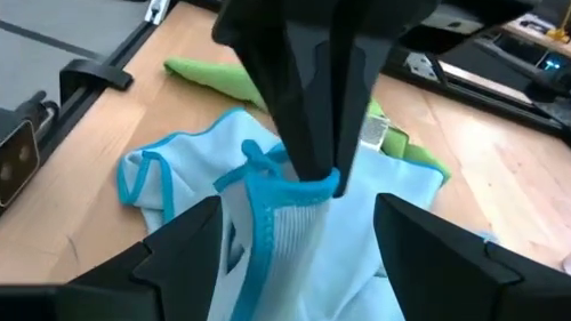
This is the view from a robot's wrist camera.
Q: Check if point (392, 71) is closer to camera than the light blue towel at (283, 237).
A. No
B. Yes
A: A.
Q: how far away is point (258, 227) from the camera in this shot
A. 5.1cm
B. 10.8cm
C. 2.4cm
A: B.
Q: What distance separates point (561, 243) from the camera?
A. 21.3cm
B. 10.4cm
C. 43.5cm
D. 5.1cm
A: C.
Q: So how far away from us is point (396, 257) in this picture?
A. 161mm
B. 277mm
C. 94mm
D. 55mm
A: C.
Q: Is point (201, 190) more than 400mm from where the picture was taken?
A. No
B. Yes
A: A.
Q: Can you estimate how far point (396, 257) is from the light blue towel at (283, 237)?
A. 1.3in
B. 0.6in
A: A.
